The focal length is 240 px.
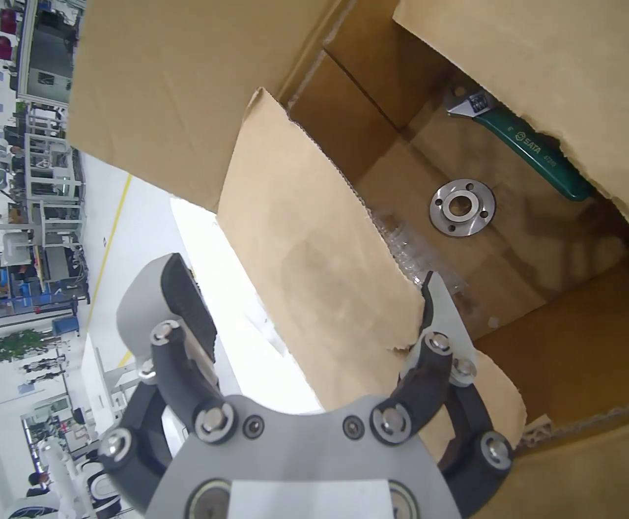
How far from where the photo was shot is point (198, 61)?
0.139 m

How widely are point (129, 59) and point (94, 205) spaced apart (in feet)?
14.807

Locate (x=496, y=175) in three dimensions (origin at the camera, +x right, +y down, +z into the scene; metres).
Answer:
(0.178, -0.081, 0.211)

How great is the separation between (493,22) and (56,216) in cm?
581.7

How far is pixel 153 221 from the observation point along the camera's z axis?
2.123 meters

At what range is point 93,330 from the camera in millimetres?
4178

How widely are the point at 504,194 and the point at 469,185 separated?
0.032 meters

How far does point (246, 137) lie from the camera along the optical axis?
6.61 inches

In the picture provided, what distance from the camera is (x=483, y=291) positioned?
22.7cm

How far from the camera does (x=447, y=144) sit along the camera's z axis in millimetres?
232

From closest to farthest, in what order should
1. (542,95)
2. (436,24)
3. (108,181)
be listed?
(542,95)
(436,24)
(108,181)

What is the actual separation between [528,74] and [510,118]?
12.9cm

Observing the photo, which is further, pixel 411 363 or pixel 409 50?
pixel 409 50

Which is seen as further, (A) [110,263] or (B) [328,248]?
(A) [110,263]

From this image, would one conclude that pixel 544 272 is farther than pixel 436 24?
Yes

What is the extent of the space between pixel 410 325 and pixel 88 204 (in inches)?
199.00

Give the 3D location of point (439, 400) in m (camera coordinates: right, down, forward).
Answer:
(0.040, 0.041, 0.067)

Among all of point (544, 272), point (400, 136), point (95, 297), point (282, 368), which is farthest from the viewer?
point (95, 297)

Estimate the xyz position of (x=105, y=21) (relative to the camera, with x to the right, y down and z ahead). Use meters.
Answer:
(-0.117, -0.140, 0.118)

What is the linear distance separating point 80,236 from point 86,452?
3.533 metres

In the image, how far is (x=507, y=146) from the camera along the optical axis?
0.203 m

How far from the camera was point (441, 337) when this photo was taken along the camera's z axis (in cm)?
8.2

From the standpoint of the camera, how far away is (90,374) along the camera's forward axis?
1585 millimetres
